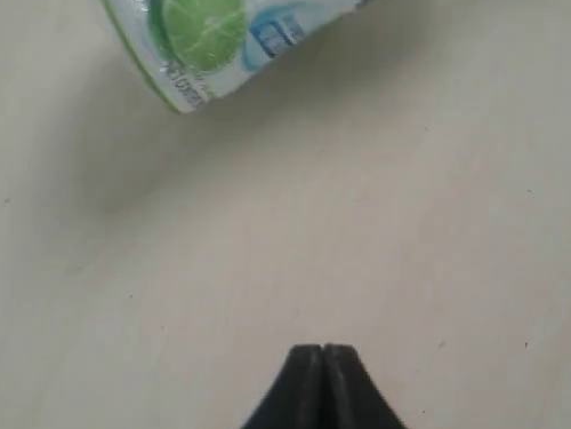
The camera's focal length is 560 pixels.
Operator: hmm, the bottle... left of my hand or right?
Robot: left
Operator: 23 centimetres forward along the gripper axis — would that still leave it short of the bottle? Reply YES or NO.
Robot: NO.
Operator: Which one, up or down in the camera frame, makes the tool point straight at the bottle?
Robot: Direction: up.
